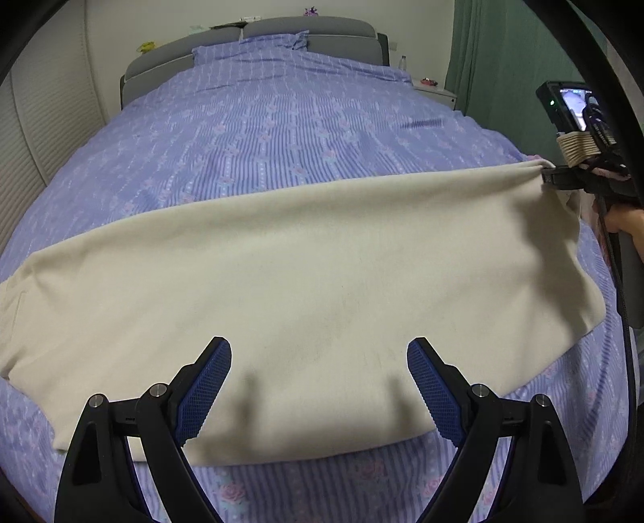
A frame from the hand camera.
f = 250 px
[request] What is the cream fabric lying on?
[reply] The bed
[request] dist the cream soft-knit pants located at (306, 282) to the spot at pixel (152, 184)? I need it in m. Leave out the unit.
[reply] 0.313
[request] Please tell me the depth of the cream soft-knit pants located at (306, 282) as seen from the camera. I need it in m. Leave out the unit.
[reply] 0.210
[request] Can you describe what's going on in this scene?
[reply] A cream-coloured piece of fabric is stretched out across a bed with patterned bedding and a grey headboard. Black gripper jaws with blue pads reach in from the bottom, and another hand-held device is at the fabric's right end. A green curtain hangs in the background.
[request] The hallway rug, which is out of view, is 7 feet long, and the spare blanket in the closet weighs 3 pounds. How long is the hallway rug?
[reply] 7 feet
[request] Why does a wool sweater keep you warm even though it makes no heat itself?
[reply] Its fibres trap pockets of air, which slow the loss of body heat.
[request] Please tell me the depth of the spot at pixel (279, 67) as seen from the camera. I need it in m. Leave out the unit.
[reply] 0.862
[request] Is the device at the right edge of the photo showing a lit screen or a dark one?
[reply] Its screen is lit up.
